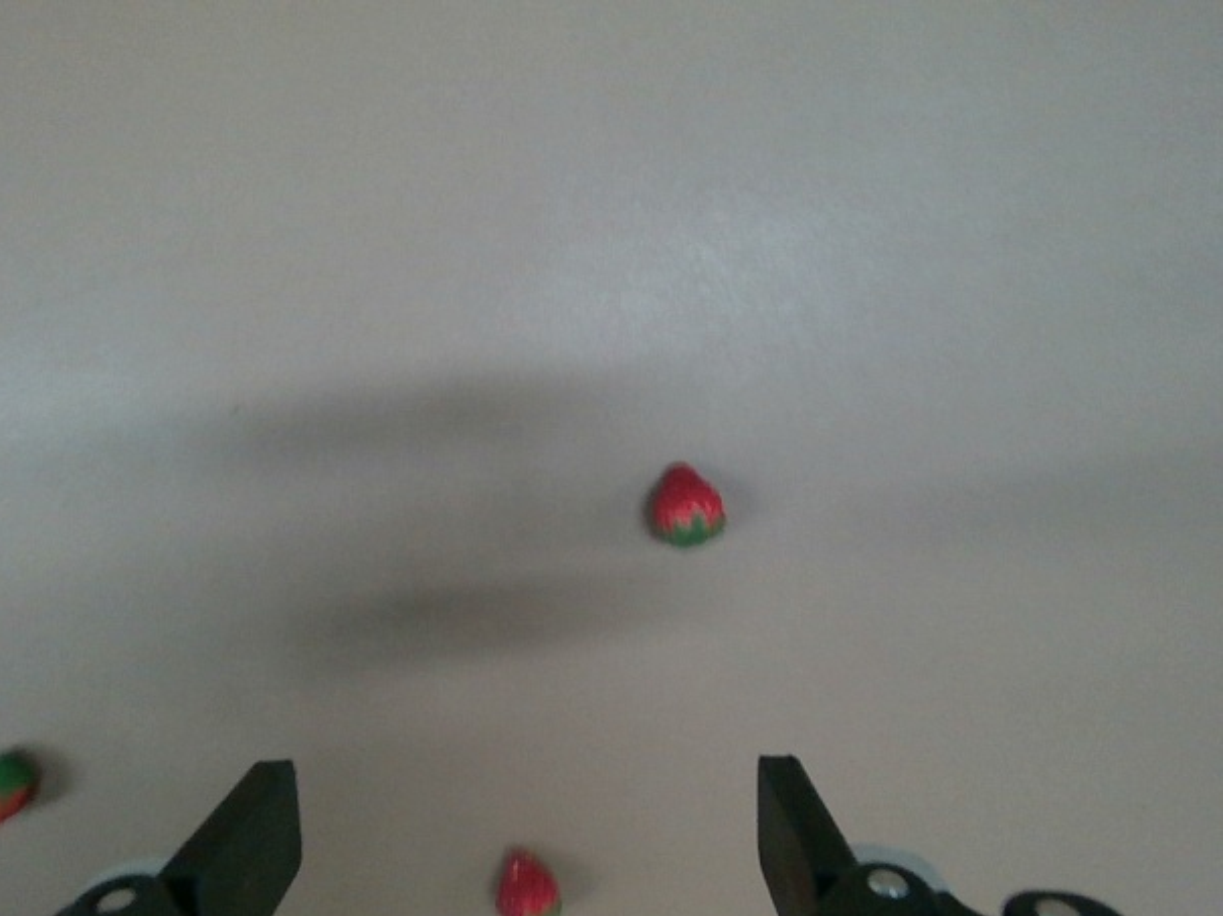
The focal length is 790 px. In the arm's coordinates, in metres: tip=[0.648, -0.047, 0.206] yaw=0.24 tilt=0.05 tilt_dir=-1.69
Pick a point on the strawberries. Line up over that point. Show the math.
Strawberries: at (528, 892)
Where the gripper would land: (562, 540)
Gap right in the image ≈ -0.020 m
Gap up in the image ≈ -0.172 m
Image right, in the arm's axes = (cos(yaw), sin(yaw)) = (cos(0.24), sin(0.24)) = (0.971, 0.238)
Image up, in the arm's axes = (-sin(yaw), cos(yaw)) = (-0.238, 0.971)
Move = gap right · image right + gap up · image up = -0.020 · (0.971, 0.238) + (-0.172) · (-0.238, 0.971) = (0.022, -0.172) m
Target = tip + move = (0.648, -0.047) + (0.022, -0.172) = (0.670, -0.219) m
Length of the move = √(0.022² + (-0.172)²) = 0.173 m
Lined up to begin with (within 0.02 m)? 0.173 ≥ 0.02, so no
